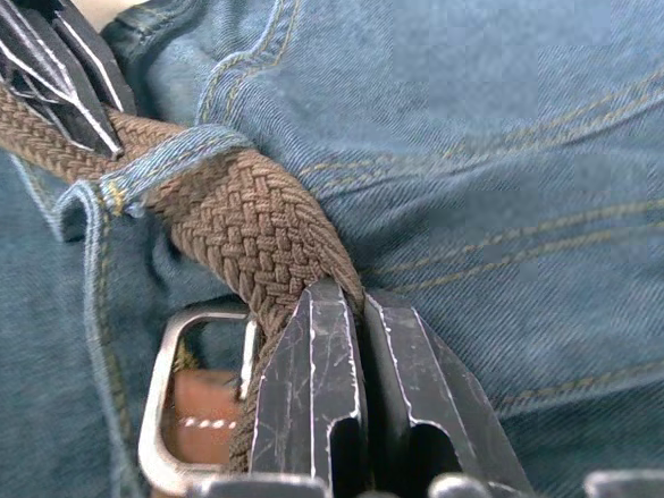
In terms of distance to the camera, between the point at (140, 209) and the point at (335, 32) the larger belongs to the point at (335, 32).
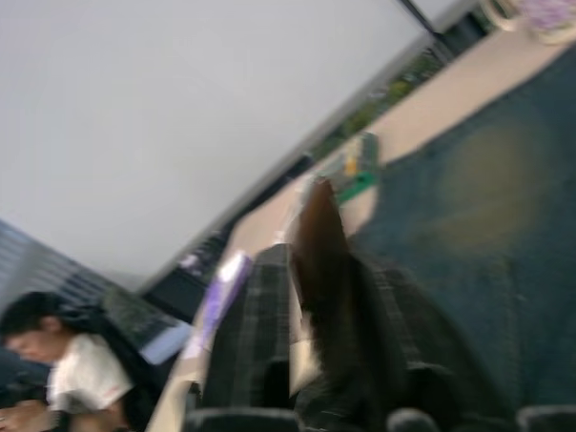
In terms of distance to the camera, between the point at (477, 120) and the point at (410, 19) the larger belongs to the point at (410, 19).
